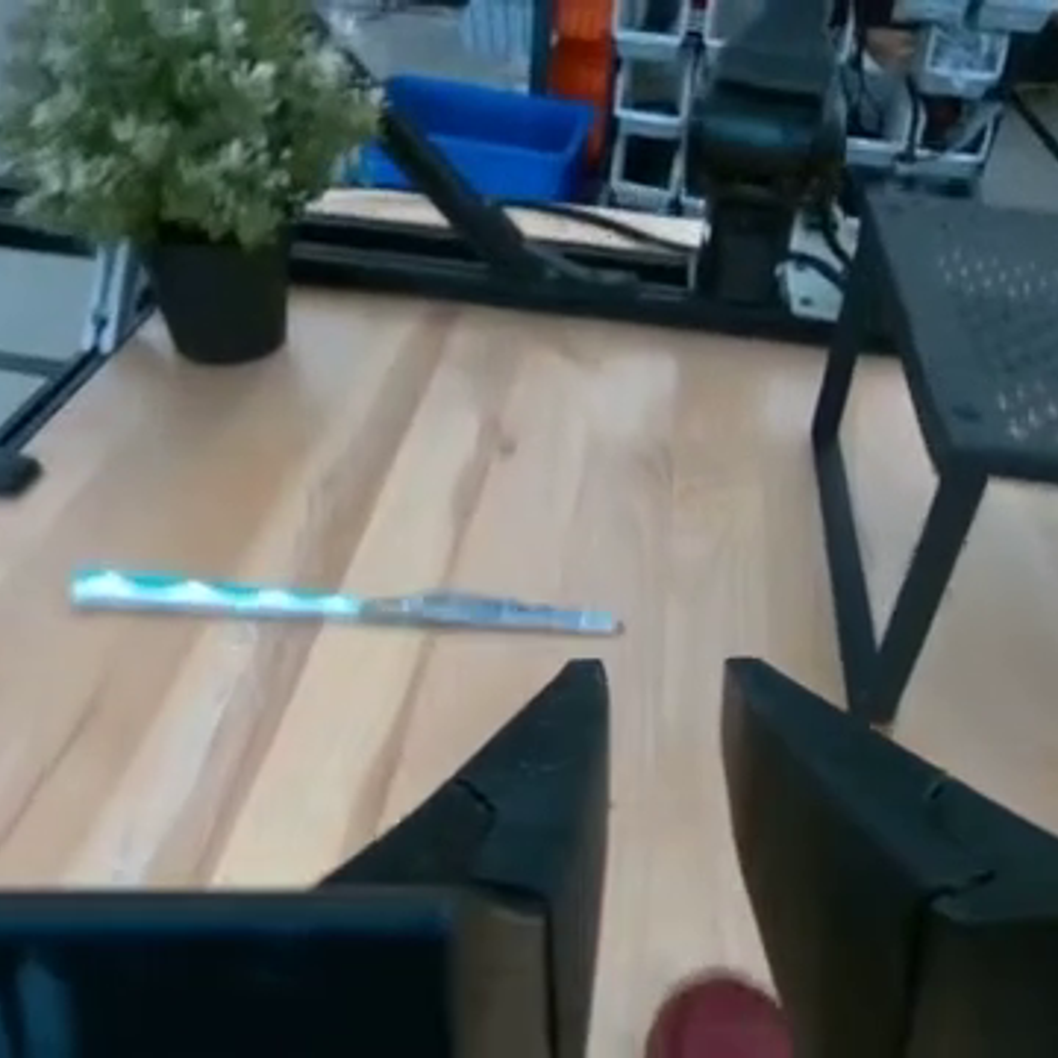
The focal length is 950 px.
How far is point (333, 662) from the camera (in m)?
0.380
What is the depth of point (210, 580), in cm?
40.5
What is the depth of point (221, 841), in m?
0.317
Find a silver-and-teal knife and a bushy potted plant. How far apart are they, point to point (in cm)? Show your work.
Silver-and-teal knife: at (345, 606), depth ≈ 40.3 cm
Bushy potted plant: at (183, 133), depth ≈ 42.0 cm
Difference in the image plane ≈ 22.3 cm
Depth difference = 42.0 − 40.3 = 1.7 cm
Distance = √(difference in the image plane² + depth difference²) = √(22.3² + 1.7²) = 22.4 cm
